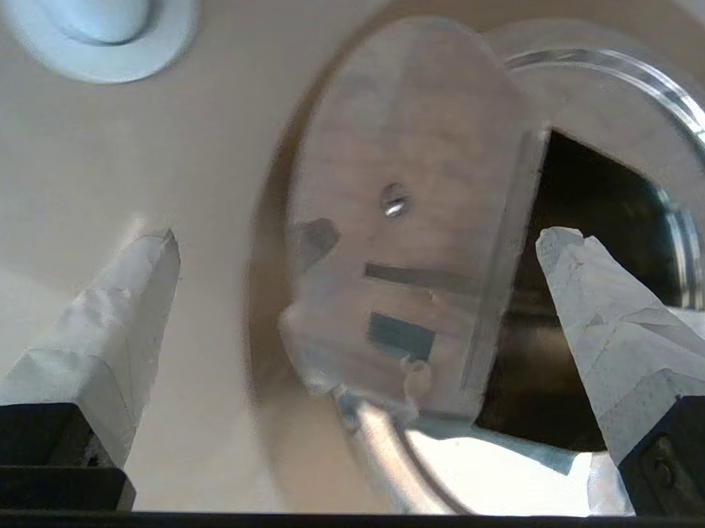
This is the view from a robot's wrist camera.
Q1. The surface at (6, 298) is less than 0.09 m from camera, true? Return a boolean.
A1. false

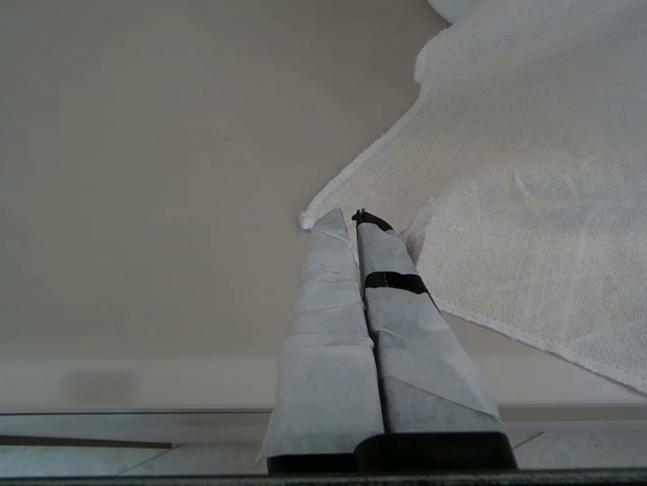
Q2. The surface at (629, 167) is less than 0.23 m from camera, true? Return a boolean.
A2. true

